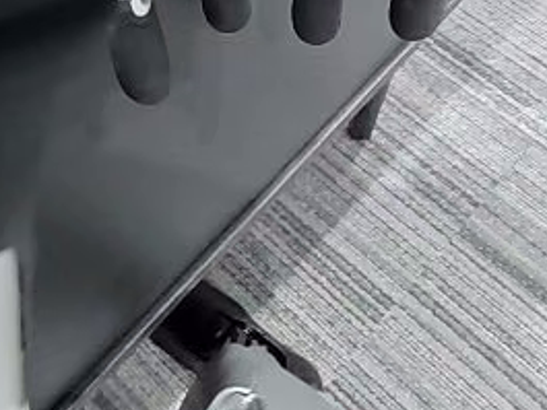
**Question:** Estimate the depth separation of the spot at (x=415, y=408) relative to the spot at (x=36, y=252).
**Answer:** About 32.1 cm

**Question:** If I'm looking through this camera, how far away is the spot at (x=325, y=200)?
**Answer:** About 58.0 cm

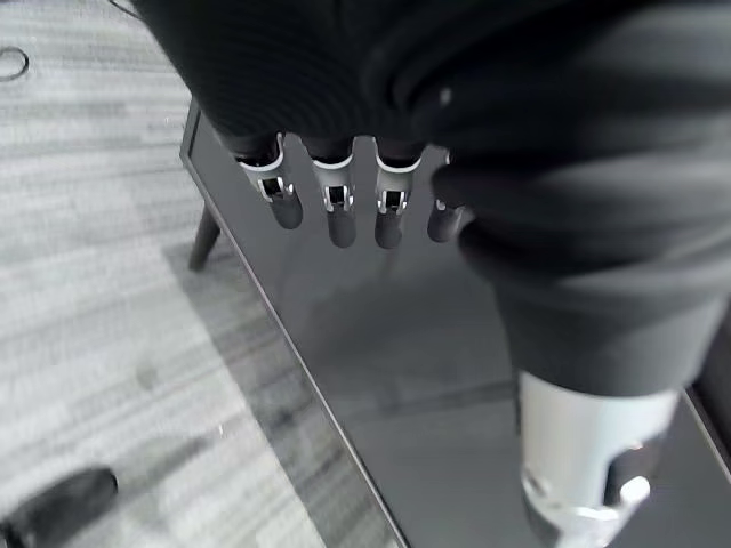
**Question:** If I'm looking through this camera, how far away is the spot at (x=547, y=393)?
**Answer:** About 6.4 cm

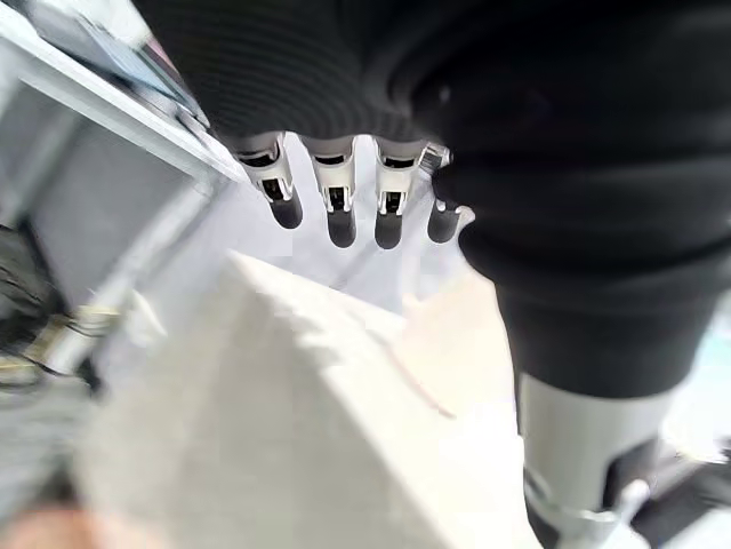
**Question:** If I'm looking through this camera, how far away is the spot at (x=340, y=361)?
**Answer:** About 19.6 cm

